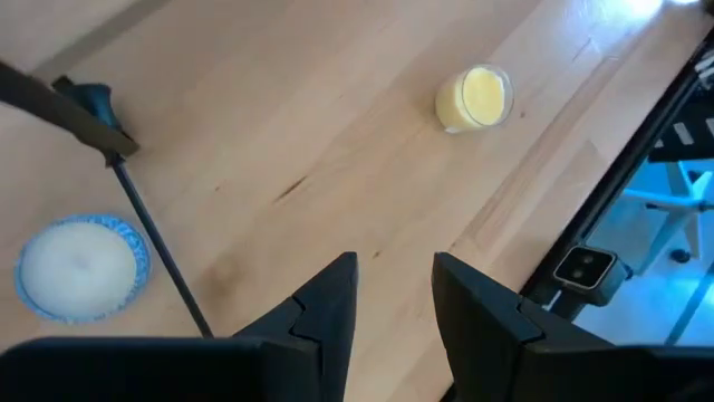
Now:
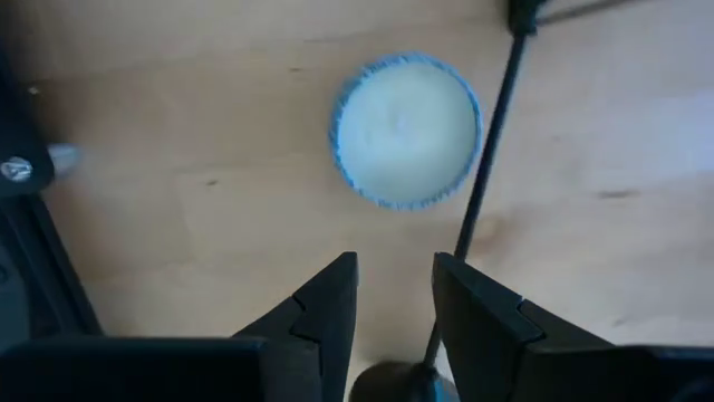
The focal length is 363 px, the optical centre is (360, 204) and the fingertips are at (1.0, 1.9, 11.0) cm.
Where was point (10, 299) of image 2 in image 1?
out of view
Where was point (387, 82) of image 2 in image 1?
[50, 244]
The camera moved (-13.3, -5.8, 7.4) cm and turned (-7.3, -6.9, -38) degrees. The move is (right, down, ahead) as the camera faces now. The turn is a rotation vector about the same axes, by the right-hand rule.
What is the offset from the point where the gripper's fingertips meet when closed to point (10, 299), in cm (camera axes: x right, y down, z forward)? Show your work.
Same point in image 1: out of view, so can't triangulate
Depth by eye ≈ 15.1 cm
Right of the camera = (x − centre x) × depth ÷ focal length = (10 − 360) × 15.1 ÷ 363 = -14.6 cm
Down from the camera = (y − centre y) × depth ÷ focal length = (299 − 204) × 15.1 ÷ 363 = 4.0 cm
From the fingertips = (right, down, depth) − fingertips = (-14.6, 4.0, 15.1) − (1.0, 1.9, 11.0) = (-15.6, 2.1, 4.1) cm
Between the fingers? no
